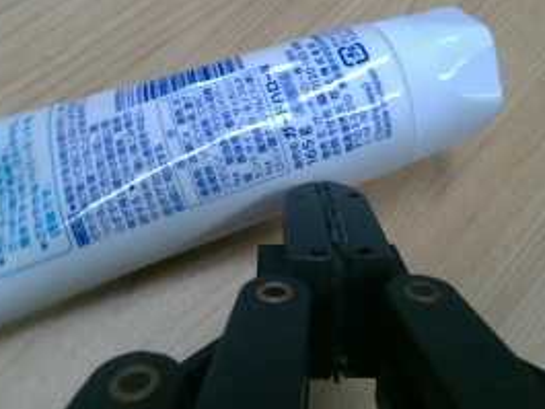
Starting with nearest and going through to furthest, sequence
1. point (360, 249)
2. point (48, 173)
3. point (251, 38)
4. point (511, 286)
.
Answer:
point (360, 249) < point (48, 173) < point (511, 286) < point (251, 38)

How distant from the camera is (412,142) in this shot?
116mm

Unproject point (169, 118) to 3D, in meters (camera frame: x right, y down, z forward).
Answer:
(-0.024, -0.020, 0.105)

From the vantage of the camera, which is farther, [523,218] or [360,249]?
[523,218]

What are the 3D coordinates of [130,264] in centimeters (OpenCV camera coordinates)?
(-3.4, 1.4, 10.9)

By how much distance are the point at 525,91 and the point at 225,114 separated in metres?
0.108

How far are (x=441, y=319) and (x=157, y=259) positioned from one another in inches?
2.84

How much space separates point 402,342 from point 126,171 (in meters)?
0.069

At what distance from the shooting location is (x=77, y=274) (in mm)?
104

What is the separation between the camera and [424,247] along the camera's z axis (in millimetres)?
127

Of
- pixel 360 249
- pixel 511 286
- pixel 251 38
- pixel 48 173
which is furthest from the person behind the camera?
pixel 251 38

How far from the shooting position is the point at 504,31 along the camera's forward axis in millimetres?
159

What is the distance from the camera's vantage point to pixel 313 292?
77 millimetres

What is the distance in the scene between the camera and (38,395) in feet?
0.347

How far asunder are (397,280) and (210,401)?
0.038 meters

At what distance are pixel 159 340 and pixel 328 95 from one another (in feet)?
0.242

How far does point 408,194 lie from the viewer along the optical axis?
13.2cm

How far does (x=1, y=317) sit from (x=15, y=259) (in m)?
0.016

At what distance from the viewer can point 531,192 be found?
13.6 centimetres

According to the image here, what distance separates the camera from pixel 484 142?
141 mm

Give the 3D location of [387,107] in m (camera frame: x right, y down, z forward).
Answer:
(0.029, -0.024, 0.111)

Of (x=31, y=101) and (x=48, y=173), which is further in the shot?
(x=31, y=101)
